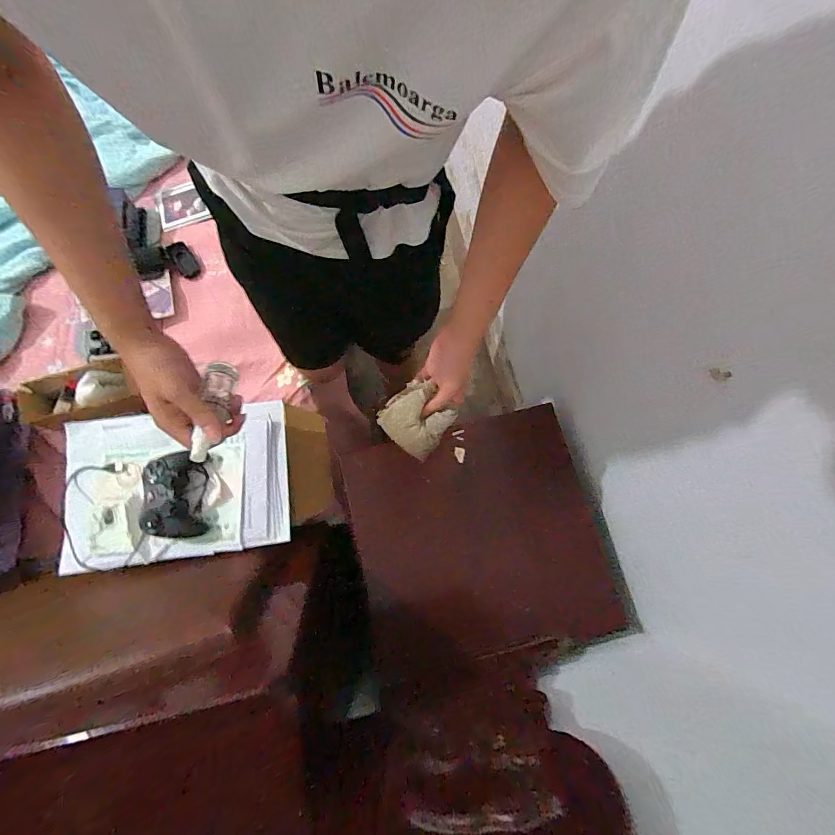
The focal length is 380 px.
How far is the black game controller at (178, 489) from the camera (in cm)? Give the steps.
Opposite edges: (174, 452), (174, 539)
True size ~ 14.9 cm
Size in the image = 539 - 452 = 87 px
Depth = focal length * true size / size in the image = 380 * 14.9 / 87 = 65.1 cm
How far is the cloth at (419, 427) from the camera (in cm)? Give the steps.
Opposite edges: (386, 435), (435, 386)
True size ~ 10.1 cm
Size in the image = sqrt((435 - 386)**2 + (435 - 386)**2) = 69 px
Depth = focal length * true size / size in the image = 380 * 10.1 / 69 = 55.6 cm
